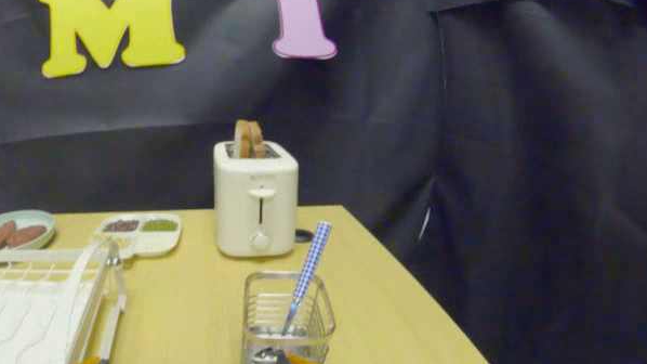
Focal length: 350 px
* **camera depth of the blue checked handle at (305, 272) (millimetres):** 302
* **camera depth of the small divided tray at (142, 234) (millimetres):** 554
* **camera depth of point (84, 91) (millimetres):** 636
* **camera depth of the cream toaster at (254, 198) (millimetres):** 496
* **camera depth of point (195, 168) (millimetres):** 779
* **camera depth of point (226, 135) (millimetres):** 789
